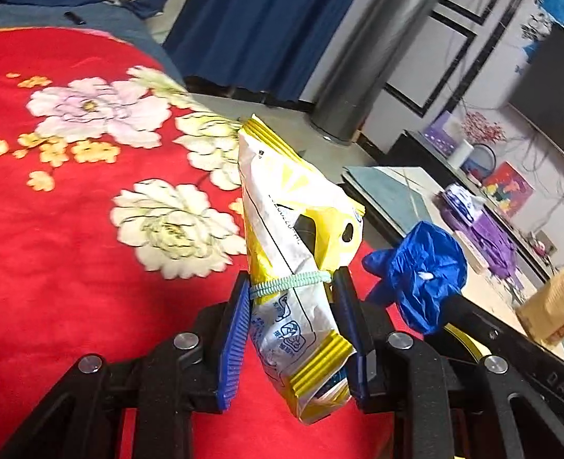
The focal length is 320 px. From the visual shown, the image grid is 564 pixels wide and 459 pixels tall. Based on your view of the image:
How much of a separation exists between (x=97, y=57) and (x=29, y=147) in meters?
0.244

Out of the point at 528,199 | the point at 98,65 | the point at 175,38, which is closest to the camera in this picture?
the point at 98,65

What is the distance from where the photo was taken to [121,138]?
0.945 ft

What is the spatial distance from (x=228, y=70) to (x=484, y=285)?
1833mm

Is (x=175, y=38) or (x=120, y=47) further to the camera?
(x=175, y=38)

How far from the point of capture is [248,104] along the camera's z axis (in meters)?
2.136

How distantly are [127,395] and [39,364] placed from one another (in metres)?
0.107

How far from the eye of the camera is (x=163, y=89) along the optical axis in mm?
390

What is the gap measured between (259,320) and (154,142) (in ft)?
0.880

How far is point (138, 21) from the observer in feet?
3.137

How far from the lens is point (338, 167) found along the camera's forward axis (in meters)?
2.080

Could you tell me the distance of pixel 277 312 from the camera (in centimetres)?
10.6

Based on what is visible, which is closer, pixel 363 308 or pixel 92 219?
pixel 363 308

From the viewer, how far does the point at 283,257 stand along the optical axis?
11.4 centimetres

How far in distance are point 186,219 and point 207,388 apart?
210 millimetres

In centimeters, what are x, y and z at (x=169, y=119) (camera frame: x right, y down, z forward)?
(-13.3, -12.7, 34.4)

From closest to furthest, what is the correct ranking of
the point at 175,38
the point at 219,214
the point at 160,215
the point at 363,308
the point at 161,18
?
the point at 363,308 → the point at 160,215 → the point at 219,214 → the point at 161,18 → the point at 175,38

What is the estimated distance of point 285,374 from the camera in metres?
0.098

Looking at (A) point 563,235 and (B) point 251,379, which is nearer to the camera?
(B) point 251,379

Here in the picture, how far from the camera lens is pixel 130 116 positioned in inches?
12.70

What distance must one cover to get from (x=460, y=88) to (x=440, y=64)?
25.0 cm

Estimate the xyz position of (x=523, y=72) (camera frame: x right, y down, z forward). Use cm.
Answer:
(167.9, -105.1, 156.3)

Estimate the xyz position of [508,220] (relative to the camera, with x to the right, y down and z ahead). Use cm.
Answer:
(148.2, -3.3, 172.5)
